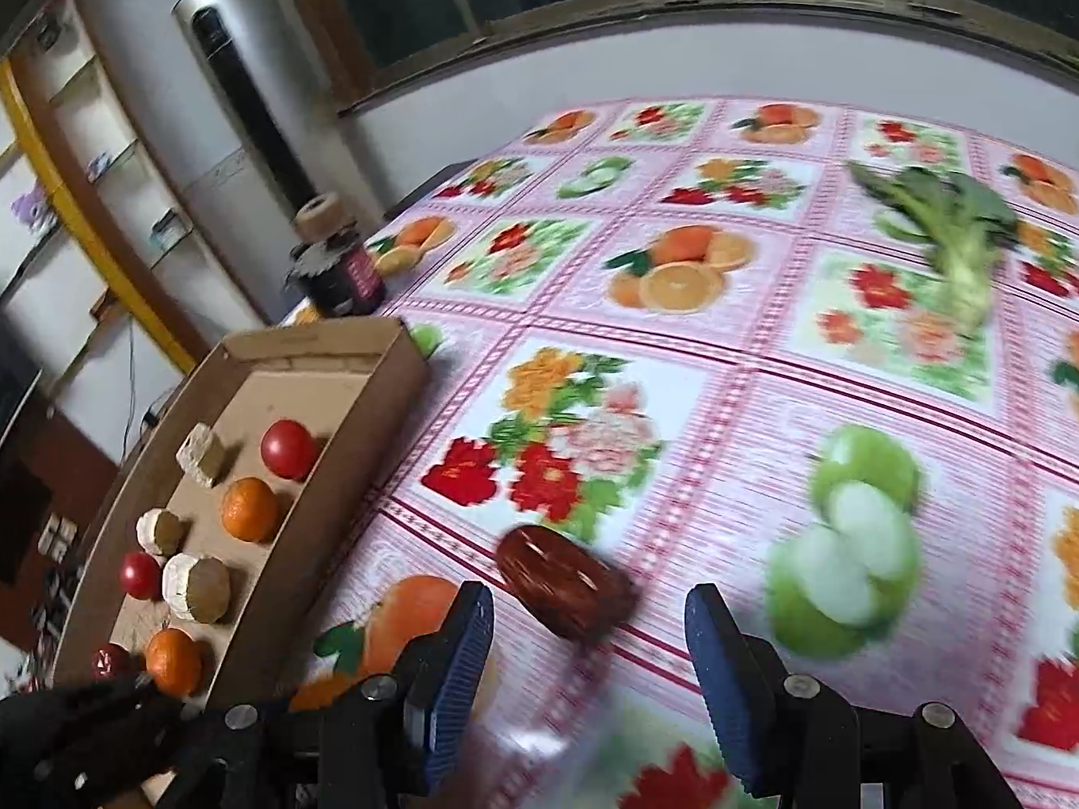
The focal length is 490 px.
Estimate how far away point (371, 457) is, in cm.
21.2
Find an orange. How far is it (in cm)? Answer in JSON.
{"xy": [249, 508], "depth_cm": 19.3}
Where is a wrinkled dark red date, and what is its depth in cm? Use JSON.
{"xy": [570, 589], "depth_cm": 13.9}
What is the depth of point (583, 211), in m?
0.317
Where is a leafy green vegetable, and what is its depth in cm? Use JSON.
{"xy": [966, 221], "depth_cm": 18.6}
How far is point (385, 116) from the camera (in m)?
1.397
